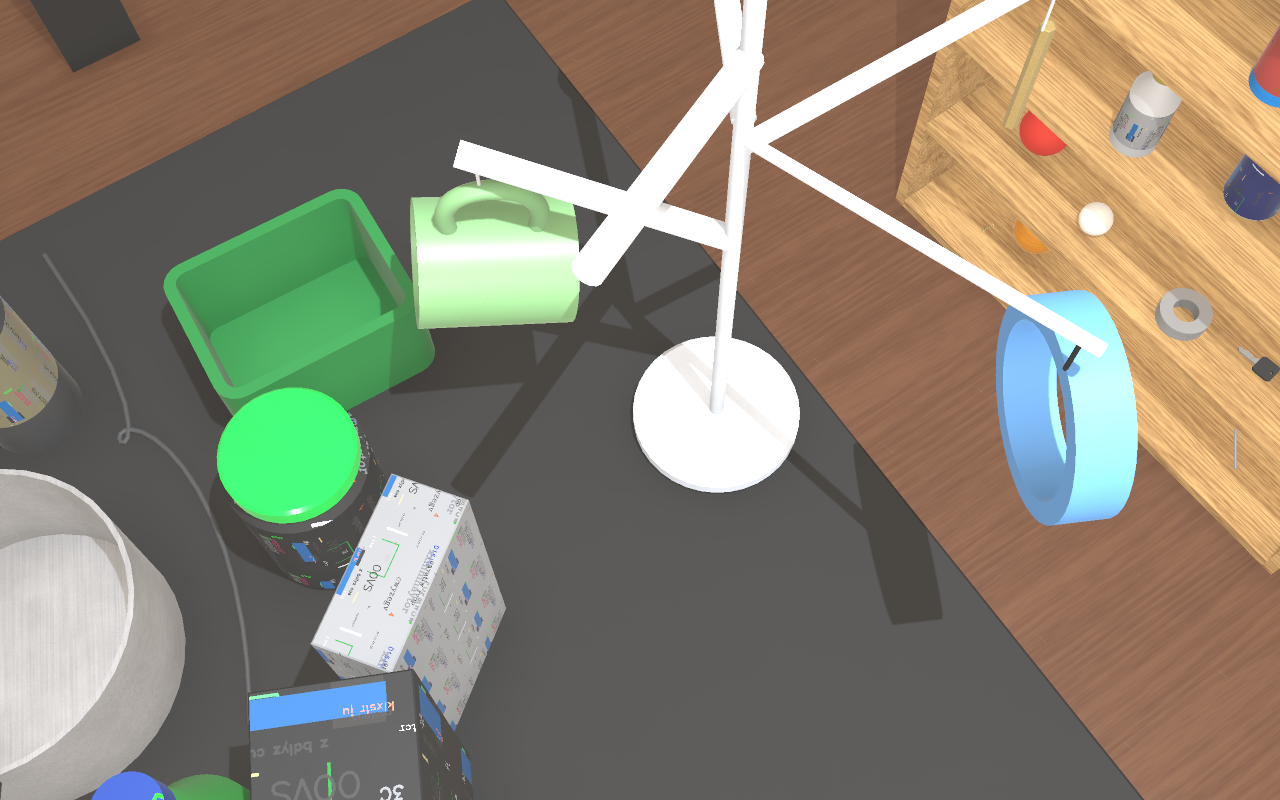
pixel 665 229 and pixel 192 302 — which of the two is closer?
pixel 665 229

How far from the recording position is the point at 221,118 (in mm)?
2114

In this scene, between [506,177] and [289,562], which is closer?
[506,177]

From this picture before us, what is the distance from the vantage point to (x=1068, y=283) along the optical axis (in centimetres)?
195.6

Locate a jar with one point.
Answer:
[301, 481]

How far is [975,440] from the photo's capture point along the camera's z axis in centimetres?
187.3

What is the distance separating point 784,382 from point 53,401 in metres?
0.45

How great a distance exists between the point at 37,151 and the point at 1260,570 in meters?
1.85

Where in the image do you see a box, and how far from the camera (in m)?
[416, 596], 0.629 m

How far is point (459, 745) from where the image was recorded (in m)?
0.73

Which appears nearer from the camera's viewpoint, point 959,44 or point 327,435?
point 327,435

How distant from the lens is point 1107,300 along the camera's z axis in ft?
5.71

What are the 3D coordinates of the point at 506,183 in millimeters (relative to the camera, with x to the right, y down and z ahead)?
(-63, -103, 651)

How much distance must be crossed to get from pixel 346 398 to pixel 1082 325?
0.48 meters

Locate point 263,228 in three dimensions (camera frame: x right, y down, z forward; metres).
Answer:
(-0.230, -0.105, 0.840)

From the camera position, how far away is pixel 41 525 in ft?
2.68

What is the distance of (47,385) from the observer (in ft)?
2.70

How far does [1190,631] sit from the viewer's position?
1.76m

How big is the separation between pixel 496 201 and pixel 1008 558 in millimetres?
1261
